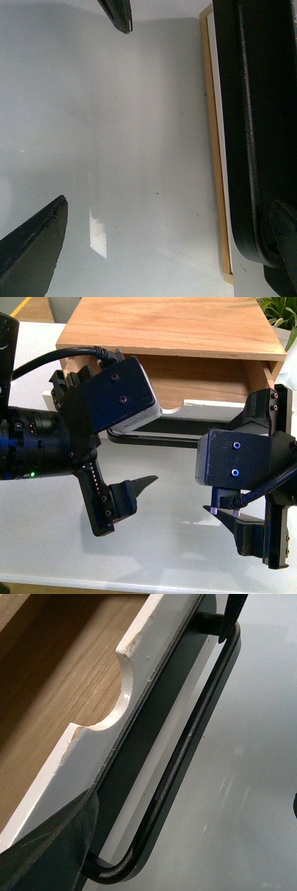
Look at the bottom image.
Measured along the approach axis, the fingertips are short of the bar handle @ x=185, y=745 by 31 millimetres.
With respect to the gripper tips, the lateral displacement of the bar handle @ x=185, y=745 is 2 millimetres left.
